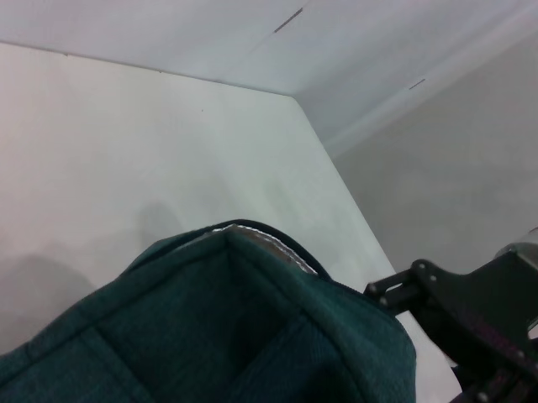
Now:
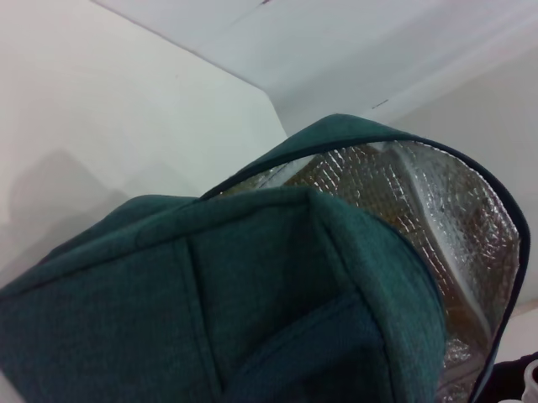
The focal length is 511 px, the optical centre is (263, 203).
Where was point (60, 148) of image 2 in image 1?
[99, 207]
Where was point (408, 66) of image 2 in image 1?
[436, 49]
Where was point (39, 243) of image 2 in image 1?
[87, 291]
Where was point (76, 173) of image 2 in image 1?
[114, 226]
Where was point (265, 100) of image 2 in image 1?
[293, 104]
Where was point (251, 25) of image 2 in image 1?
[266, 50]
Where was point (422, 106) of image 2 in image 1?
[461, 80]
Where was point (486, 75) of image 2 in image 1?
[526, 43]
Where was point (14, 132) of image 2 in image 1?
[62, 204]
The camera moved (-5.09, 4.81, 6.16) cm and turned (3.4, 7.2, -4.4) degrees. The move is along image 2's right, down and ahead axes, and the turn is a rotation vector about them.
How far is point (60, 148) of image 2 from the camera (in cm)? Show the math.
Same point in image 1: (99, 207)
Lens distortion: small
With the camera's turn undone = (99, 207) rotated by (-3.4, -7.2, 4.4) degrees = (24, 223)
Parallax in y = 223 - 148 = 75 px
Pixels from centre = 223 - 203 = 20 px
Depth = (focal length * move down - pixels from centre * move ahead) / parallax = (511 * 4.81 - 20 * 6.16) / 75 = (2457.91 - 123.2) / 75 = 2334.71 / 75 = 31.1 cm
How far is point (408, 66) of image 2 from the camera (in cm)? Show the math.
Same point in image 1: (436, 49)
Lens distortion: small
With the camera's turn undone = (436, 49) rotated by (-3.4, -7.2, 4.4) degrees = (375, 97)
Parallax in x = 375 - 408 = -33 px
Pixels from centre = 375 - 263 = 112 px
Depth = (focal length * move right - pixels from centre * move ahead) / parallax = (511 * (-5.09) - 112 * 6.16) / (-33) = (-2600.99 - 689.92) / (-33) = -3290.91 / (-33) = 99.7 cm
